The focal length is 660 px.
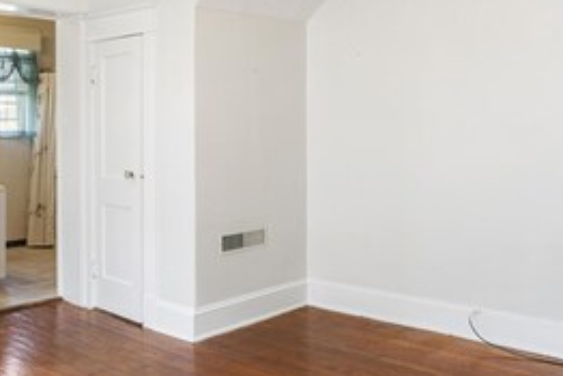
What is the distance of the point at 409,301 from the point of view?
13.8ft

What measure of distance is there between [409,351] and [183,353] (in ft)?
4.21

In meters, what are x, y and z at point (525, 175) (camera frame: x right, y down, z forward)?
(1.39, -0.07, 3.60)

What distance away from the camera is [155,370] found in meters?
3.67

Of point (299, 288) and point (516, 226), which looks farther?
point (299, 288)

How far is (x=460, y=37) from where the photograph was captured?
12.5ft

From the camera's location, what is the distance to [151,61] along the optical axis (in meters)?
4.30

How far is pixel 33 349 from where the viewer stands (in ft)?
13.5

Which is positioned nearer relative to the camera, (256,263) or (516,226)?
(516,226)

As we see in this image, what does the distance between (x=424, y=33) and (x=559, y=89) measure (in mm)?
952

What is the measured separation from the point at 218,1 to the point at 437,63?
1.40 meters

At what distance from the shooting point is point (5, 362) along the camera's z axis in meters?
3.92

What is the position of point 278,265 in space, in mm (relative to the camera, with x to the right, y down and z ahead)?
(0, 523, 4631)

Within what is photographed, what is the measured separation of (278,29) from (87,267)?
7.15 feet

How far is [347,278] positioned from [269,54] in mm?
1622

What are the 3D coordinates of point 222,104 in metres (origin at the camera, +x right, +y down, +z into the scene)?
(-0.35, -0.54, 4.19)

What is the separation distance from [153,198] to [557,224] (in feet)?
8.15

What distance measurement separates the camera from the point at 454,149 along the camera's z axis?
3.91 meters

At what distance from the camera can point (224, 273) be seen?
4.28 m

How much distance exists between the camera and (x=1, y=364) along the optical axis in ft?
12.8

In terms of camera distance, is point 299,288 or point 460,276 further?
point 299,288
